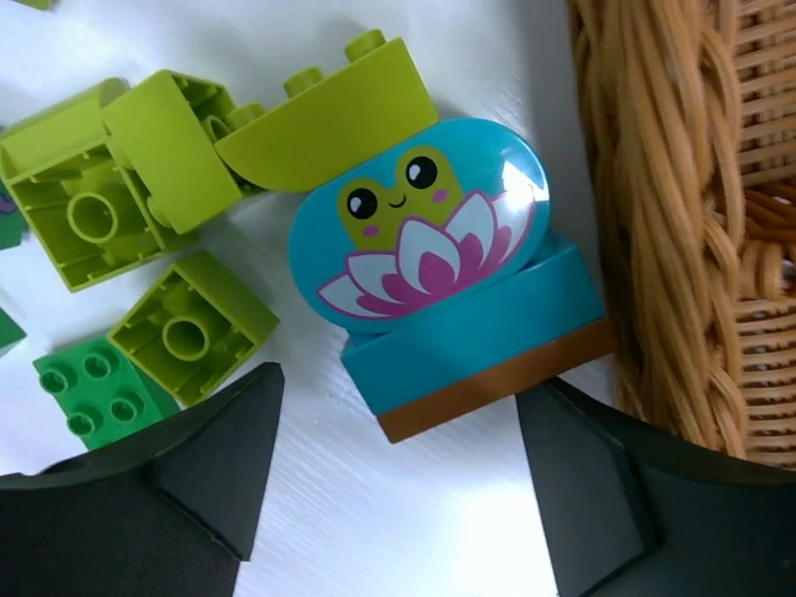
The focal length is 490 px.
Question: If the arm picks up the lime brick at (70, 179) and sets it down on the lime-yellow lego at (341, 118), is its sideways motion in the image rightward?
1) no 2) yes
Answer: 2) yes

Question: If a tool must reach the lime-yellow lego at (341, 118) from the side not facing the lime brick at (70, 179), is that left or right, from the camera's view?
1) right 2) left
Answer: 1) right

